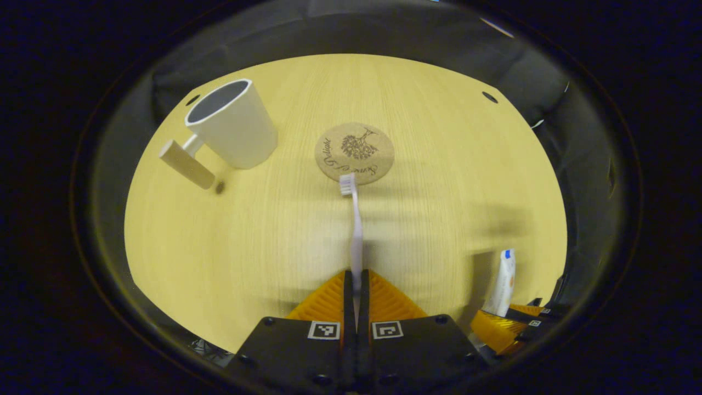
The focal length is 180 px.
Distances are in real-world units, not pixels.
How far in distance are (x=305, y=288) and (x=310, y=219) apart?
0.080 meters

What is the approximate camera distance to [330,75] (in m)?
0.267

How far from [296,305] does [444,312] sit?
16.1 cm

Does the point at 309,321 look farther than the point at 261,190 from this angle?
No

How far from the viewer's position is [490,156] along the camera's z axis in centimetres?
20.9

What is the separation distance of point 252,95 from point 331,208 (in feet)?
0.489

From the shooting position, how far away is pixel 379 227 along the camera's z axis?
17.0 centimetres

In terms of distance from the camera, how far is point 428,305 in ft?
0.466

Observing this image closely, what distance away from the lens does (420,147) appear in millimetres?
204

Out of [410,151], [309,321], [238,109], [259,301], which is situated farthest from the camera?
[410,151]

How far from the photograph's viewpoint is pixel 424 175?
0.191 meters

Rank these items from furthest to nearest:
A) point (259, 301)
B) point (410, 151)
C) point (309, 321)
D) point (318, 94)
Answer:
point (318, 94)
point (410, 151)
point (259, 301)
point (309, 321)

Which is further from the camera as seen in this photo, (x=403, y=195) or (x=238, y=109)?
(x=403, y=195)

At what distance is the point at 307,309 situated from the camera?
8.5 centimetres

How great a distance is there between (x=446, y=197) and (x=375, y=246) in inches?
4.07

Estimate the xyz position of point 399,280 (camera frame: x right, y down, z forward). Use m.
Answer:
(0.048, 0.089, 0.152)

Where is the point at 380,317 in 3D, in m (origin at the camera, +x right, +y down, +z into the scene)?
(0.017, 0.075, 0.078)

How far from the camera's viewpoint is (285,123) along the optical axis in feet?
0.705

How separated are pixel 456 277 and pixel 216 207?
0.973ft

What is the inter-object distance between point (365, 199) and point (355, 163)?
48 millimetres

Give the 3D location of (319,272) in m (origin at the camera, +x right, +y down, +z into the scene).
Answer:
(-0.030, 0.077, 0.153)

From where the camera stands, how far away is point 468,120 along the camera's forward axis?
235mm

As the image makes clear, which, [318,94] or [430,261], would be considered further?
[318,94]
